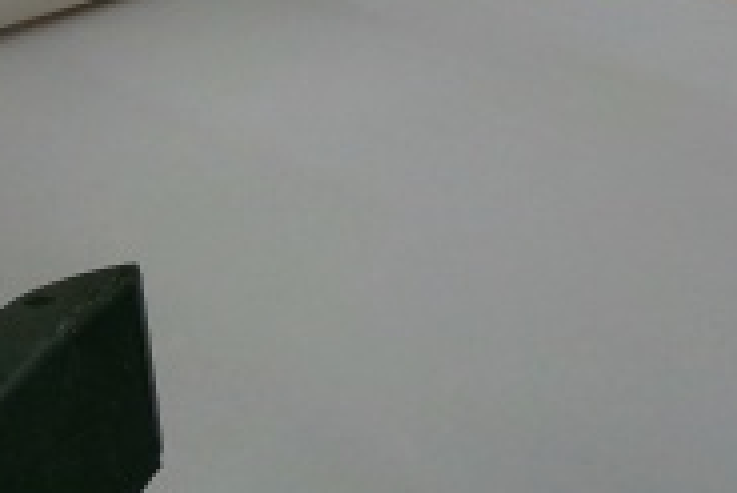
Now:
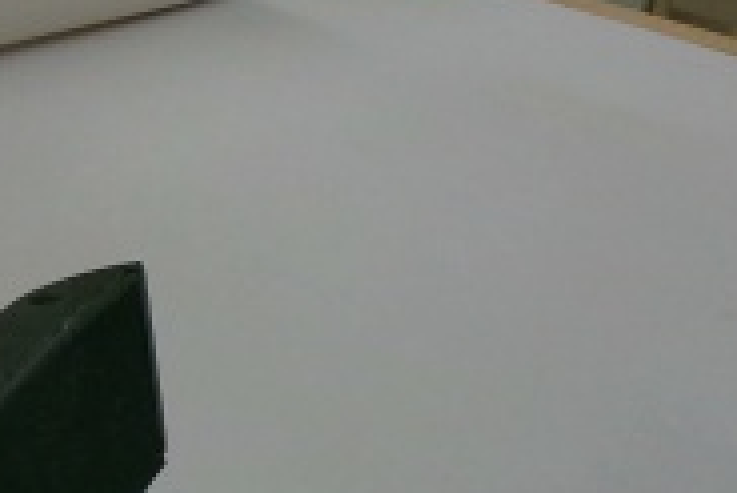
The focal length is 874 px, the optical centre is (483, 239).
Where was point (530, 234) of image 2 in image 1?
[565, 229]
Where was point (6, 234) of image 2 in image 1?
out of view
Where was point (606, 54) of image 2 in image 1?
[633, 13]
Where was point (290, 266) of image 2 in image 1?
[306, 279]
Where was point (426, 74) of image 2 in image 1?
[442, 44]
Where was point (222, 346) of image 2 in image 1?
[236, 379]
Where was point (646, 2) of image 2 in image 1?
out of view
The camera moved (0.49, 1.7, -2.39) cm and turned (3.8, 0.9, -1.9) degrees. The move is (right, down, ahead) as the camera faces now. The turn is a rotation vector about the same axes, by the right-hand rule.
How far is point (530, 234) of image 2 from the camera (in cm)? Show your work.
In image 1: (565, 229)
Lens distortion: small
Corrected for the turn = (565, 229) rotated by (-3.8, -0.9, 1.9) degrees = (551, 289)
Parallax in y = 289 − 234 = 55 px
Pixels from centre = 289 − 239 = 50 px
Depth = (focal length × move down − pixels from centre × move ahead) ÷ parallax = (874 × 1.7 − 50 × (-2.39)) ÷ 55 = (1485.8 − (-119.5)) ÷ 55 = 1605.3 ÷ 55 = 29.2 cm
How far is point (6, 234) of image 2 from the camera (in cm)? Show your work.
In image 1: out of view, so can't triangulate
Depth ≈ 26.3 cm
